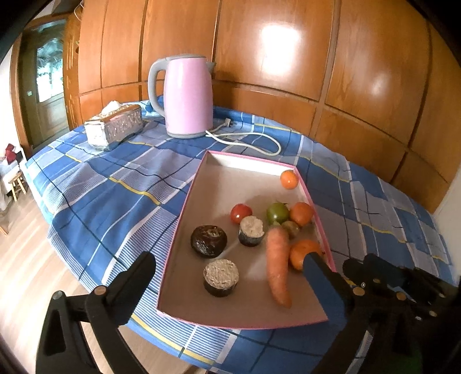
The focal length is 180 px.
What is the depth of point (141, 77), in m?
0.595
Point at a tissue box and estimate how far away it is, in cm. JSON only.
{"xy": [108, 129], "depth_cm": 37.3}
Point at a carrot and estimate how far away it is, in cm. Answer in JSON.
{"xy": [277, 242], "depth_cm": 19.6}
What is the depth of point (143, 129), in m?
0.524
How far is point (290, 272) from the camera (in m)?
0.194
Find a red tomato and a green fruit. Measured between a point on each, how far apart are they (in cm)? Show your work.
Red tomato: pixel (241, 211), depth: about 23.5 cm
Green fruit: pixel (277, 212), depth: about 23.7 cm
Difference in the image plane: about 5.1 cm
Depth difference = 23.7 - 23.5 = 0.2 cm
Total distance = sqrt(difference in the image plane^2 + depth difference^2) = sqrt(5.1^2 + 0.2^2) = 5.1 cm
